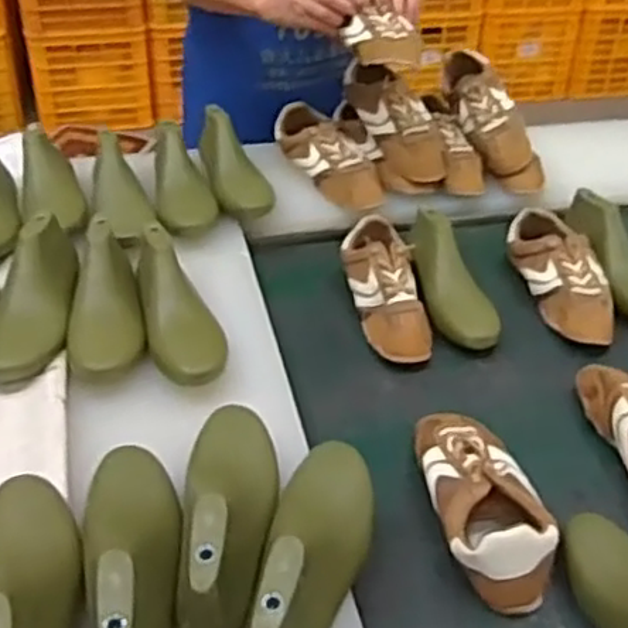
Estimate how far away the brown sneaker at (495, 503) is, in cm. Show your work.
Opposite edges: (420, 419), (540, 607)
True size across the line of sight ≈ 21.8 cm
Size in pixels = √((540 − 420)² + (607 − 419)²) = 223 px
Focal length ≈ 870 px
Distance = focal length × true size / size in pixels = 870 × 21.8 / 223 = 85.0 cm
